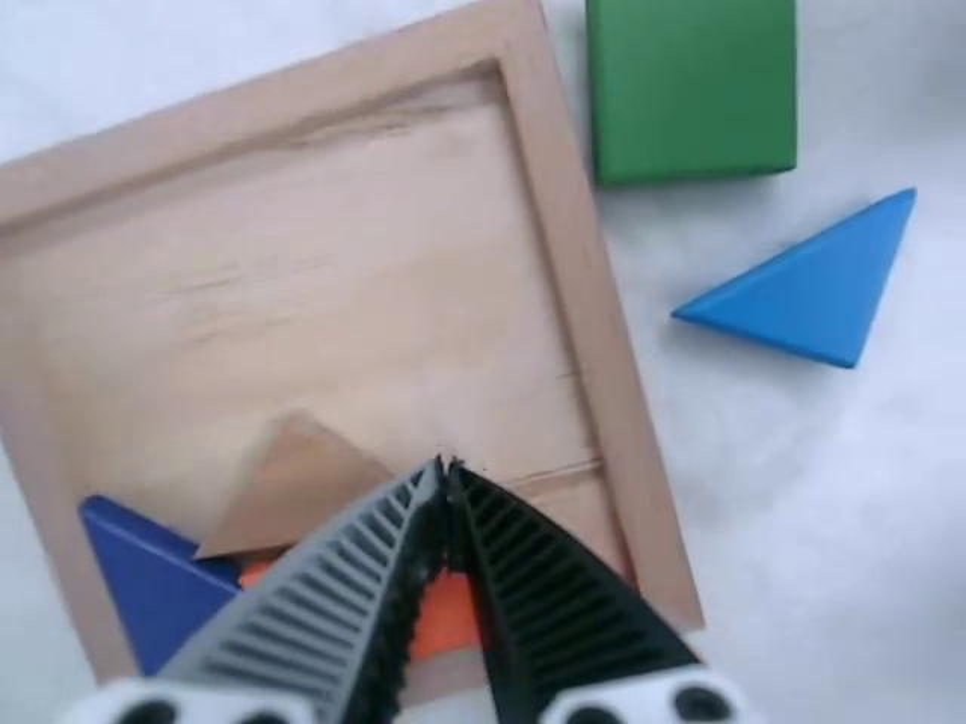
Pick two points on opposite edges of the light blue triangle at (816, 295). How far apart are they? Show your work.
Actual size ≈ 2.2 cm
Opposite edges: (791, 247), (854, 366)
Size in pixels = √((854 - 791)² + (366 - 247)²) = 135 px
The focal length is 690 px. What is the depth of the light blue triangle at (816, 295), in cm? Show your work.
Depth = focal length × actual size / size in pixels = 690 × 2.2 / 135 = 11.2 cm
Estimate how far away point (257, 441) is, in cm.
12.6
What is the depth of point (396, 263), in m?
0.120
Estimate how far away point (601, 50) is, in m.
0.109
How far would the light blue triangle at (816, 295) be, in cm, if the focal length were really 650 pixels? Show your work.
Depth = focal length × actual size / size in pixels = 650 × 2.2 / 135 = 10.6 cm
